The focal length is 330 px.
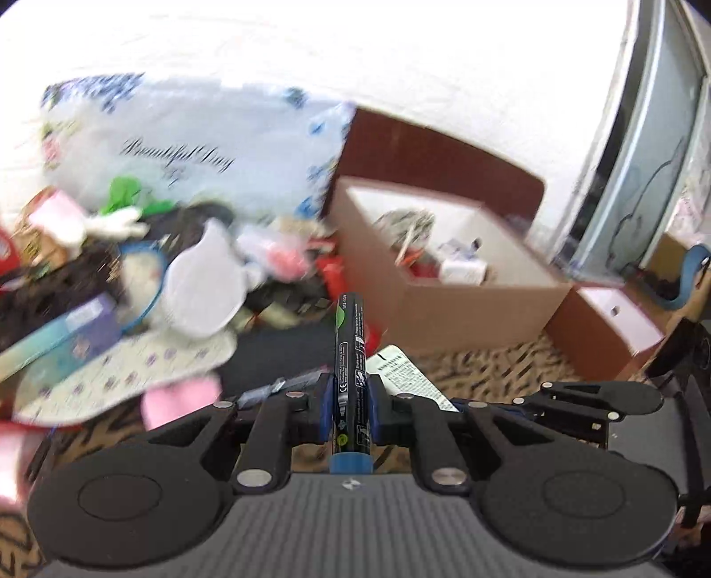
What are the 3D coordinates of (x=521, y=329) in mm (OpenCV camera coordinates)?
(252, 41, 440)

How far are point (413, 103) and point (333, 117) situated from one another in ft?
0.52

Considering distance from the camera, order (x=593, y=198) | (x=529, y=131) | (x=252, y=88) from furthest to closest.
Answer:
(x=593, y=198)
(x=529, y=131)
(x=252, y=88)

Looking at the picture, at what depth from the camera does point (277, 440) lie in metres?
0.07

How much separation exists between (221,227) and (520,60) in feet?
2.13

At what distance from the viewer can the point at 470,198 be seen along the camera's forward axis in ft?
1.95

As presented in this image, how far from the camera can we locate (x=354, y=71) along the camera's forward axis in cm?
42.3

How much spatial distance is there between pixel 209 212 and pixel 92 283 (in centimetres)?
20.4

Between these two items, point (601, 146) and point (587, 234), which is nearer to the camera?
point (601, 146)

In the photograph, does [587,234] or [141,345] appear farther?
[587,234]

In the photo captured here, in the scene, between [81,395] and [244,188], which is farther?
[244,188]

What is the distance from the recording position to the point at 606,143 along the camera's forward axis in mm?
671

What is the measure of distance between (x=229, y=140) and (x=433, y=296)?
348mm

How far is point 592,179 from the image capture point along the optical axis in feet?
2.34

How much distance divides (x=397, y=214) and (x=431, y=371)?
8.47 inches

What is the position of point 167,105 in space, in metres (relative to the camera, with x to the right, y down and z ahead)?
(-0.249, -0.267, 0.341)

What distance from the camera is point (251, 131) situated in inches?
16.08

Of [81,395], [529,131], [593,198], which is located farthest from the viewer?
[593,198]

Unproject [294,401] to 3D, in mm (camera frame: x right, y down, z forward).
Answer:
(-18, 32, 101)

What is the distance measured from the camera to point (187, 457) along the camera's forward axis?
0.06m

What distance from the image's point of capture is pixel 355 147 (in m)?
0.47

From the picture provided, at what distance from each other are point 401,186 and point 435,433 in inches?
20.13

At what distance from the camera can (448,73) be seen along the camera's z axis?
18.22 inches
